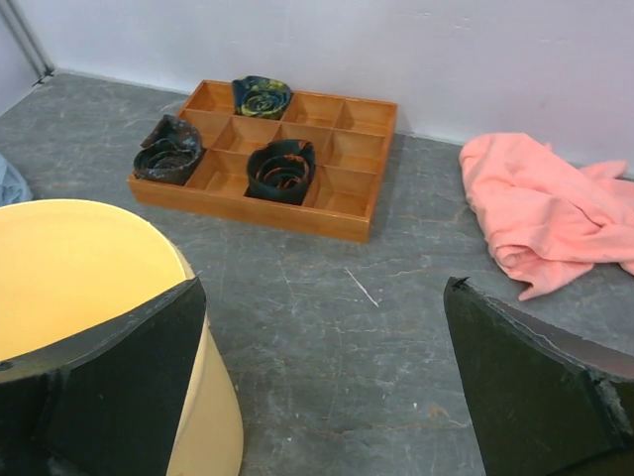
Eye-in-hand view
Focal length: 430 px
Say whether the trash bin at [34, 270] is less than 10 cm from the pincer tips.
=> No.
